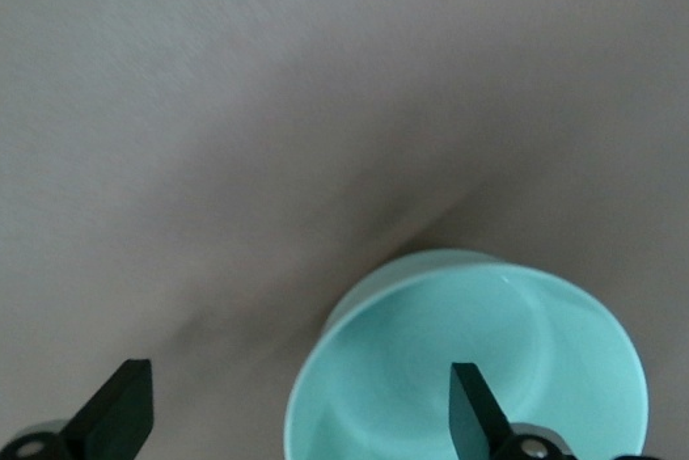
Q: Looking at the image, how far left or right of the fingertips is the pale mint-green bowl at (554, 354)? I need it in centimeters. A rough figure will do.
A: Approximately 10 cm right.
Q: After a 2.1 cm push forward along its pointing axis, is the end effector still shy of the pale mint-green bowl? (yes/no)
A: Yes
